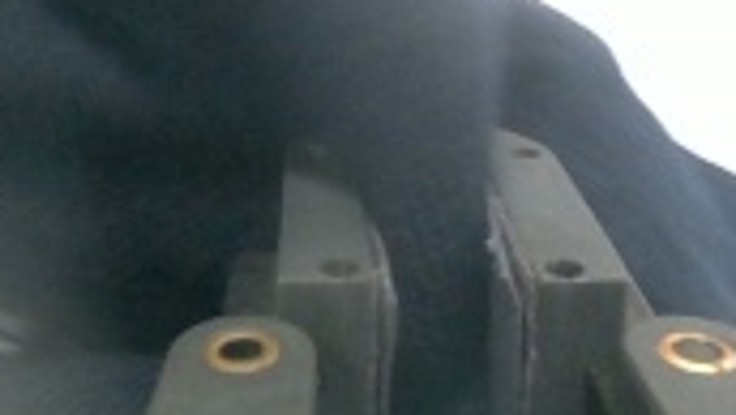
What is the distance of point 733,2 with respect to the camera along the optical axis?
337mm

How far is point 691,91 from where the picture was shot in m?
0.298

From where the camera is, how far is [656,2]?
33.0 cm

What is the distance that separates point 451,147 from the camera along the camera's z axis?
94 mm

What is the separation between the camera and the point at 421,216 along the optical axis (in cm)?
9.3
